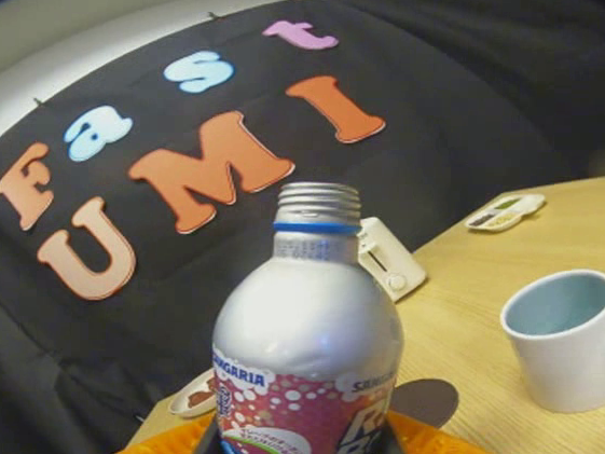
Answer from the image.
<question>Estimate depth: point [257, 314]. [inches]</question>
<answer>Roughly 3.8 in</answer>
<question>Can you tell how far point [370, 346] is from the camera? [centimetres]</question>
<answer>Roughly 9.3 cm</answer>
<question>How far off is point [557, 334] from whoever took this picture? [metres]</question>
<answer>Roughly 0.145 m</answer>
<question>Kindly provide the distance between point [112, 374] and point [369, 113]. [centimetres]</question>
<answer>Roughly 113.0 cm</answer>
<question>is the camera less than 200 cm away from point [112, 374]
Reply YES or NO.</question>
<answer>YES</answer>
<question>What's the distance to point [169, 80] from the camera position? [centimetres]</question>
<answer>Roughly 84.6 cm</answer>
